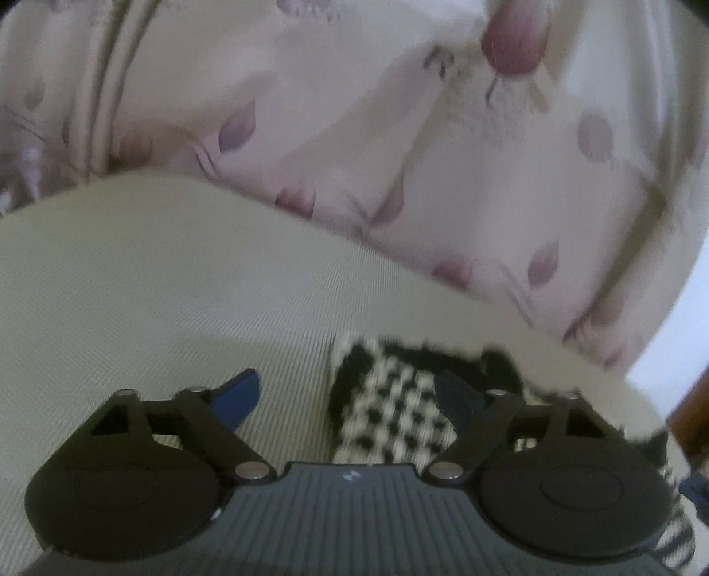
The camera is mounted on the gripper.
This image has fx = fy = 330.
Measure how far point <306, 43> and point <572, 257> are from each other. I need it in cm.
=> 52.0 cm
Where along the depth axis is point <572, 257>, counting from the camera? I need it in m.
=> 0.452 m
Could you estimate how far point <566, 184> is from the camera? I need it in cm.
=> 39.6 cm
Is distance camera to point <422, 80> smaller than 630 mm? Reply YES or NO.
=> YES
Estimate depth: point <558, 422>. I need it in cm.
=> 7.1 cm
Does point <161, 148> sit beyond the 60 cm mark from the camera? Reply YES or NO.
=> NO
